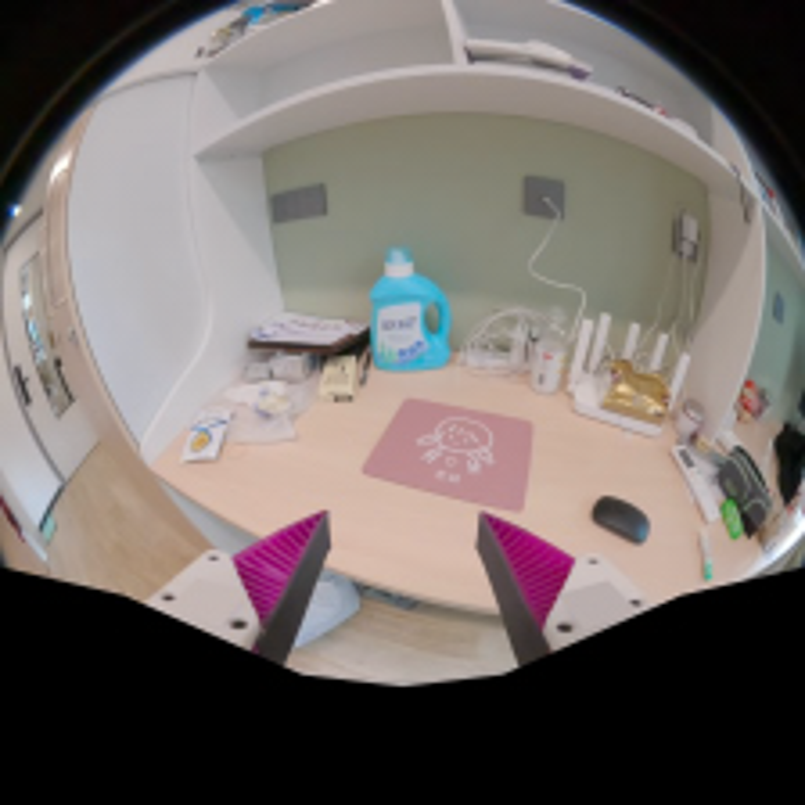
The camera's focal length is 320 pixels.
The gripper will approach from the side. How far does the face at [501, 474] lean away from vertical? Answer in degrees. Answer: 89°
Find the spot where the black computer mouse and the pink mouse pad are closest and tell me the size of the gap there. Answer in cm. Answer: 11.6 centimetres
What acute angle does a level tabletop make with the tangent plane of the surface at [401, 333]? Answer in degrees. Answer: 87°
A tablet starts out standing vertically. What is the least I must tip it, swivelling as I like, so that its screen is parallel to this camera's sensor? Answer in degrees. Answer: 37°
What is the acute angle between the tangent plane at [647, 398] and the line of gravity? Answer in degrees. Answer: 32°
